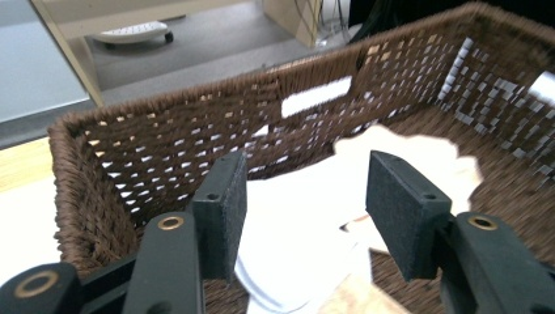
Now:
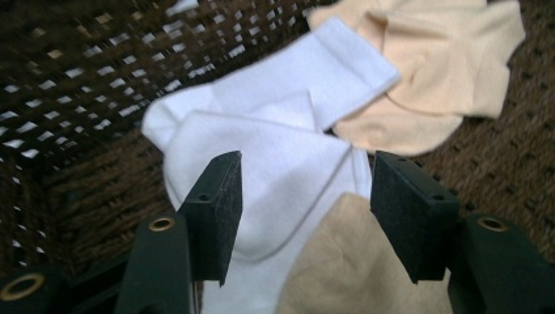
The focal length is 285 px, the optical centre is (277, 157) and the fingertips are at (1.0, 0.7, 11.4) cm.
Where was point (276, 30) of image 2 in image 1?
[311, 149]
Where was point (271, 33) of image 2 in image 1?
[307, 150]
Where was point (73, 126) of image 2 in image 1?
[164, 191]
